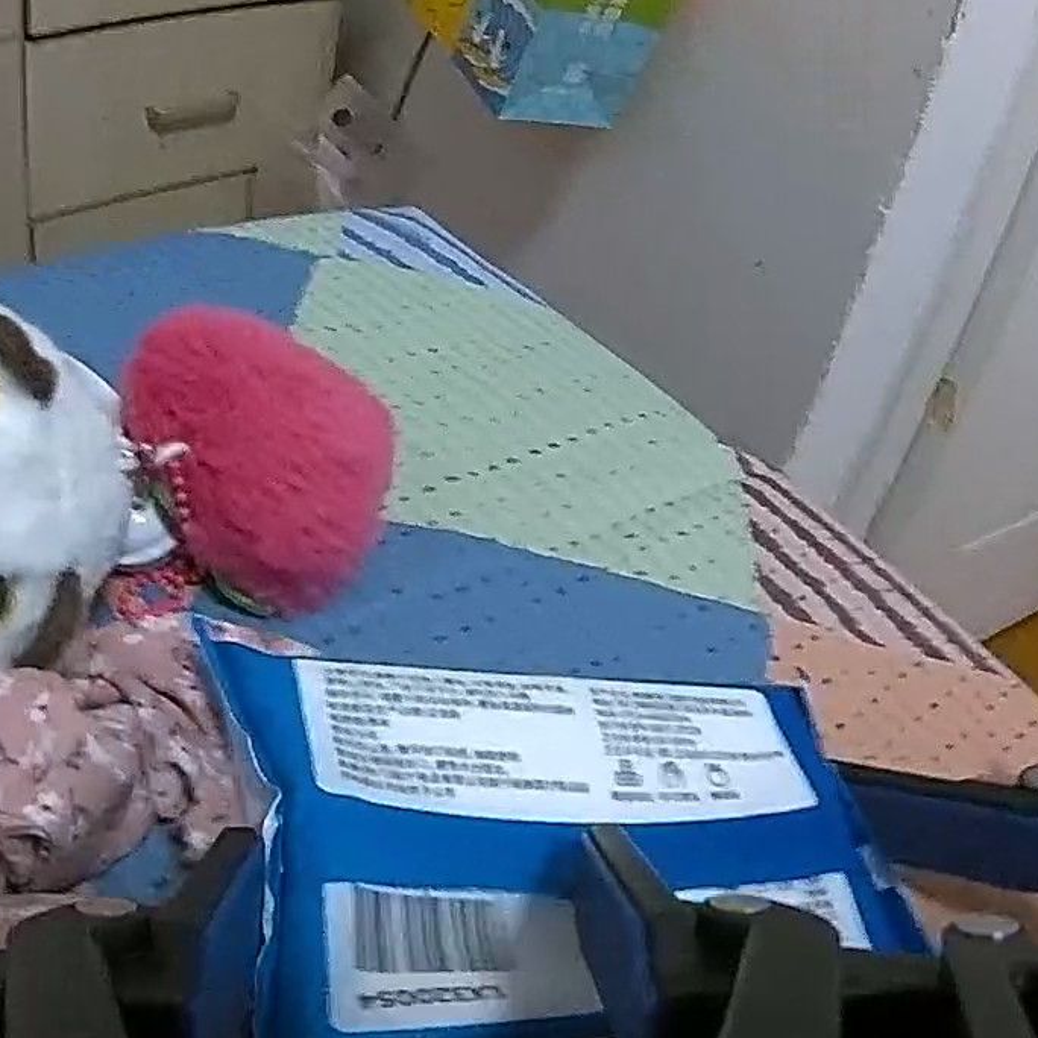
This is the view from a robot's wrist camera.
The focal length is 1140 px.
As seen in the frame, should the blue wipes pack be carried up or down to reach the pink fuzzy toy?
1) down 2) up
2) up
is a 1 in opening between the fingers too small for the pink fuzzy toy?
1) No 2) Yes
2) Yes
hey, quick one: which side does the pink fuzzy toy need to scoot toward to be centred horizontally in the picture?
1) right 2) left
1) right
